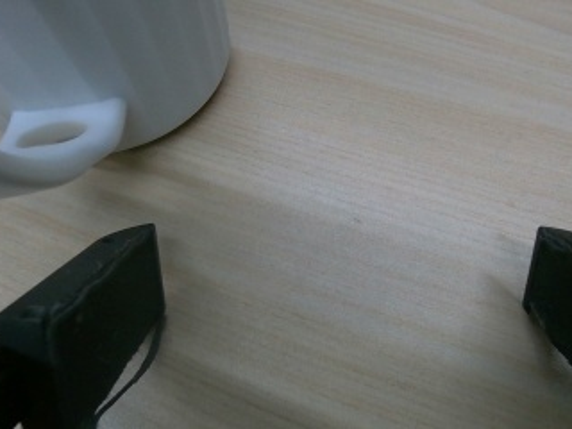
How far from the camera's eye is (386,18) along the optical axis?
14.9cm

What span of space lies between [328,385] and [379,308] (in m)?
0.023

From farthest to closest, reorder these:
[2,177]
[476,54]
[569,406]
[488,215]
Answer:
[476,54] > [488,215] > [569,406] > [2,177]

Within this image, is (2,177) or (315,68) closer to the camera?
(2,177)

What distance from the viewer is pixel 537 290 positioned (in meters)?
0.079

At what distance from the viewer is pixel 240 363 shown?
96 millimetres

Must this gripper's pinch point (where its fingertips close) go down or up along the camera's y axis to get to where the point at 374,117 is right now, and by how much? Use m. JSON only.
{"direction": "up", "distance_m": 0.039}

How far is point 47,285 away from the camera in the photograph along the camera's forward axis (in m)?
0.063

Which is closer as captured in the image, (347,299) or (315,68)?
(347,299)

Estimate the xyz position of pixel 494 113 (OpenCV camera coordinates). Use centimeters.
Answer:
(7.0, -3.4, 12.5)

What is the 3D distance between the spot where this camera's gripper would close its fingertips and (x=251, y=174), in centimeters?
3.3

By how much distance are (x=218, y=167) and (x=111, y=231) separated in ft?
0.118

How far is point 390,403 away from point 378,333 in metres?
0.016

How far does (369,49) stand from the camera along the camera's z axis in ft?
0.465

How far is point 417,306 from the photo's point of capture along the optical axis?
0.099 m

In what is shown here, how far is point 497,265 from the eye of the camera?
10.2cm

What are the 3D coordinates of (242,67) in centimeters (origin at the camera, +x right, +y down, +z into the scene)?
(-1.6, -5.3, 14.1)

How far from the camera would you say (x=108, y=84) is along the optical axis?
0.100m

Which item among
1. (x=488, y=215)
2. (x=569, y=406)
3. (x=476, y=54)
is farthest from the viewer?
(x=476, y=54)

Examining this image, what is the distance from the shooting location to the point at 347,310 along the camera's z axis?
10.0 centimetres

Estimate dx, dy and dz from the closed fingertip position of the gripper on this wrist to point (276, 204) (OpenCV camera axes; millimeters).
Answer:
(-18, -9, 3)

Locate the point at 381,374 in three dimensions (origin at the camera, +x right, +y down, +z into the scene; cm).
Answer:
(2.3, 3.9, 9.2)

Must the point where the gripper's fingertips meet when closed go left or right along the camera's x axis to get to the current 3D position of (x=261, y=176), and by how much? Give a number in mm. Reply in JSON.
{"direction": "left", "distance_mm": 23}

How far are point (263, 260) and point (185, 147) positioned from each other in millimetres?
47

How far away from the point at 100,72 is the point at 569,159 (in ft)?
0.445

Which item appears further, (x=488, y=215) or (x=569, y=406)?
(x=488, y=215)
